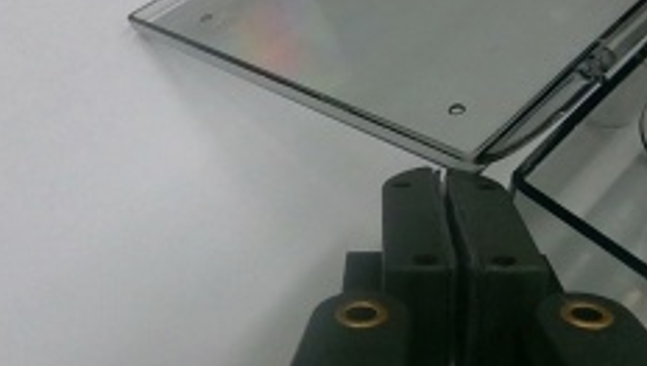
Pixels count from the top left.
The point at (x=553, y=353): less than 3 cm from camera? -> Nope
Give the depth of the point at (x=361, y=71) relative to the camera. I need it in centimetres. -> 17.1 cm
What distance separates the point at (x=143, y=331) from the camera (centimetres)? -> 13.0 cm
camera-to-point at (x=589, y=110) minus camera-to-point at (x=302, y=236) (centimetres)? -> -4.2 cm
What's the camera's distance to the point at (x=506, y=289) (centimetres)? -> 7.3 cm
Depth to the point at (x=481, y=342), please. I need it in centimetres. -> 7.4 cm
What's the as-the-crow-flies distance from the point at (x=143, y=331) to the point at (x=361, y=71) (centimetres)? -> 8.9 cm
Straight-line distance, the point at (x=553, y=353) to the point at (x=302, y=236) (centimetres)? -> 8.5 cm
